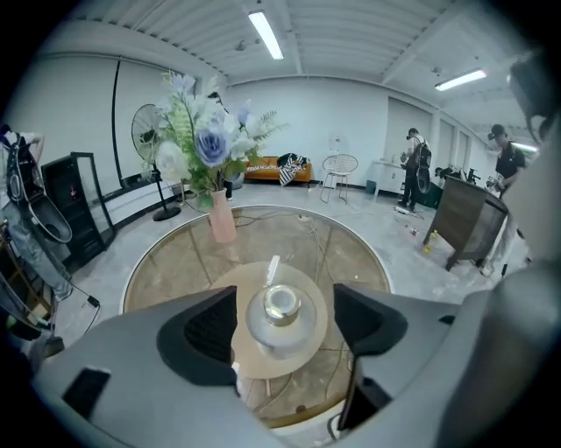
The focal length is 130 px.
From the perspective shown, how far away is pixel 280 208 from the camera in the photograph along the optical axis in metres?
0.56

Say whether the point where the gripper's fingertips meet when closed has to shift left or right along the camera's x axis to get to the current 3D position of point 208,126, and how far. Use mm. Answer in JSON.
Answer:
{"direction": "left", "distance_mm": 116}

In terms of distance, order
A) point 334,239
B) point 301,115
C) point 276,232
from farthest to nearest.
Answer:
1. point 301,115
2. point 276,232
3. point 334,239

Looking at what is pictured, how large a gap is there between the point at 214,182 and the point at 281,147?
11.081ft

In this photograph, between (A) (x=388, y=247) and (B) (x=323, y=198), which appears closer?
(A) (x=388, y=247)

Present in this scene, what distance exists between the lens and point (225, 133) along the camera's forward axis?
161 millimetres

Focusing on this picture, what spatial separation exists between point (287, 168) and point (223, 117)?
279.1 centimetres

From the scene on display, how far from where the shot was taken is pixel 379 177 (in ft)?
8.21

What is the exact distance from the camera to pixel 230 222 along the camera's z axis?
318mm

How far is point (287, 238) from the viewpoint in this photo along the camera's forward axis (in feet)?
1.87

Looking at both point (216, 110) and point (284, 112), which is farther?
point (284, 112)

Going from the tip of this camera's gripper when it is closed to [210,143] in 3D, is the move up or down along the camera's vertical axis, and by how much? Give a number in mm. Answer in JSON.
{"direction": "up", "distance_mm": 170}

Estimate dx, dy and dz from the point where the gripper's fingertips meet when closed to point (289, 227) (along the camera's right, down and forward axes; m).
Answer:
(0.021, -0.037, 0.452)

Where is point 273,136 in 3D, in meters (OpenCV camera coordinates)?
(-0.245, -2.219, 2.958)

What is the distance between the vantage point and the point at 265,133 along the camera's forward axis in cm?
19.7

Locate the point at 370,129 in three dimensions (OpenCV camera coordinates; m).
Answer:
(2.060, -2.248, 2.378)

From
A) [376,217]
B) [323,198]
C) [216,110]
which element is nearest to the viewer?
[216,110]

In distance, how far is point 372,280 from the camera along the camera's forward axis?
0.865 feet

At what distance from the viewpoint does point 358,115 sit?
7.533 feet

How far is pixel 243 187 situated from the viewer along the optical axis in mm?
2759

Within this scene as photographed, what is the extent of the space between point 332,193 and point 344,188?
78.8cm

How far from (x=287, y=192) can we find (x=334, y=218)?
117.4 cm

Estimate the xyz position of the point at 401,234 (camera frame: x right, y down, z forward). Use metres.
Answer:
(1.340, 0.123, 1.191)

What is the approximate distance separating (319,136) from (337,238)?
322.9cm

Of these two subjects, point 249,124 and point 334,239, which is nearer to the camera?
point 249,124

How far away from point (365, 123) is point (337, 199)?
2.14 meters

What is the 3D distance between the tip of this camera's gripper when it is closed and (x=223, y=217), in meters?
0.25
